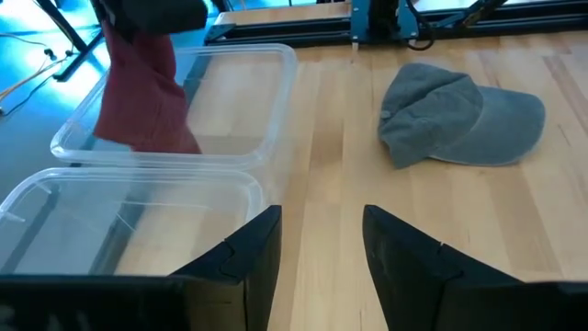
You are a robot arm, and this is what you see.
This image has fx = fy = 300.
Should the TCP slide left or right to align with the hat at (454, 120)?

The hat at (454, 120) is positioned to the gripper's right.

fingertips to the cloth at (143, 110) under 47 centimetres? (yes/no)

yes

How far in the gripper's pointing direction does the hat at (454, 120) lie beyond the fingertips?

The along-axis distance from the fingertips to the hat at (454, 120) works out to 28.2 centimetres.

